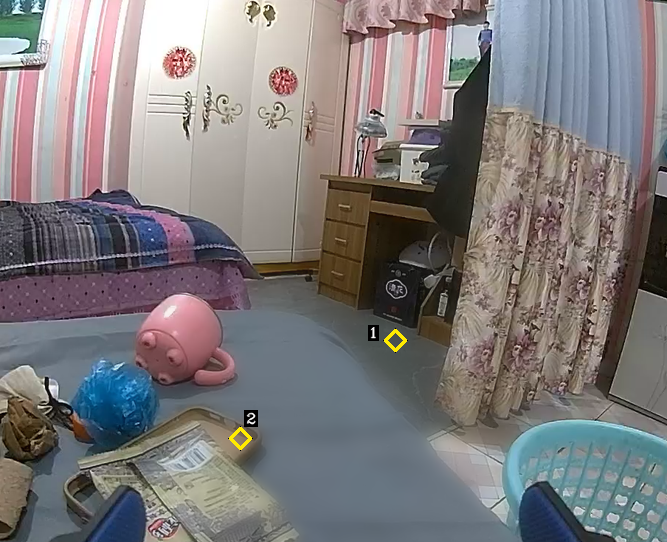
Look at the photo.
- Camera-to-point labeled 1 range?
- Close to 211 centimeters.
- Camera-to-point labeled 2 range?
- About 33 centimeters from the camera.
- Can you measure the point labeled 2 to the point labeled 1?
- Somewhere around 183 centimeters.
